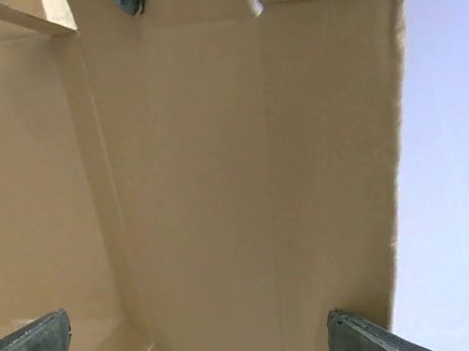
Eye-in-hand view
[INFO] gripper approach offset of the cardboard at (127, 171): 149 millimetres.
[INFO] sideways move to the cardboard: 49 millimetres to the left.
